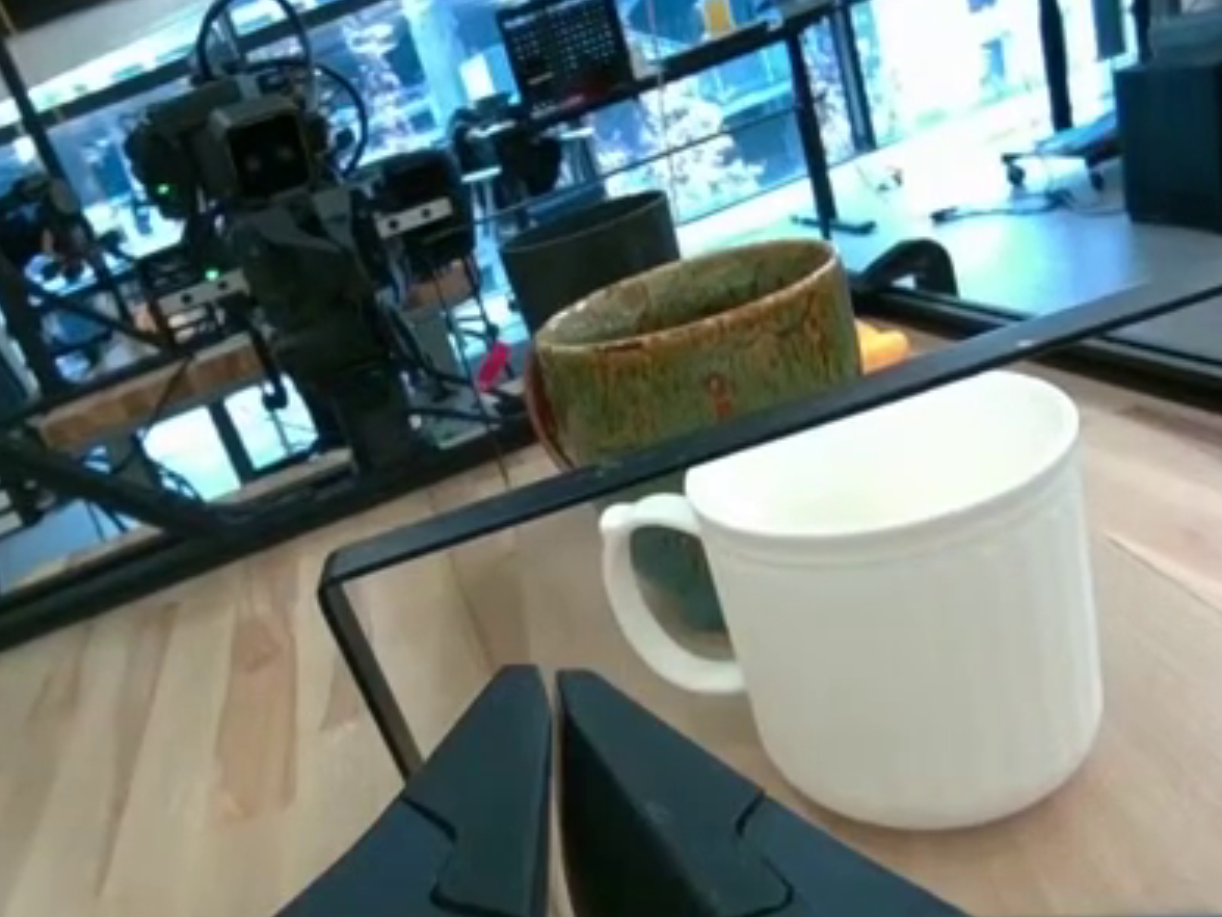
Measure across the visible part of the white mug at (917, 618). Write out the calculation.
Physical span ~ 10.5 cm
Edge pixels: (695, 691), (1087, 564)
Span in the image = sqrt((1087 - 695)**2 + (691 - 564)**2) = 412 px
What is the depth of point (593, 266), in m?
0.41
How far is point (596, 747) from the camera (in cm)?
8.7
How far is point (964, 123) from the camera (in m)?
4.44
